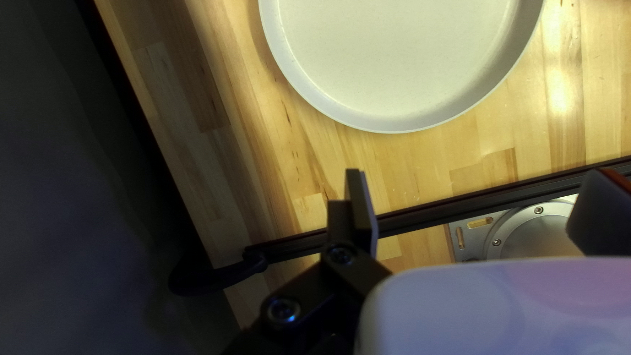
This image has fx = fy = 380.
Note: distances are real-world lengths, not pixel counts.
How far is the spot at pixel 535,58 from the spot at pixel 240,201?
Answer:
33.2 cm.
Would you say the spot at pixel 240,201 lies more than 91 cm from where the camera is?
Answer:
Nope.
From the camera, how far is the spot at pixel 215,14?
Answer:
36.1 cm.
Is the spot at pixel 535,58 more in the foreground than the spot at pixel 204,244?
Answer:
Yep.
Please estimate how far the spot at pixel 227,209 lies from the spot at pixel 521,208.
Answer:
32.5 cm.
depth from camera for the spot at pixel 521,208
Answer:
41.1 cm.
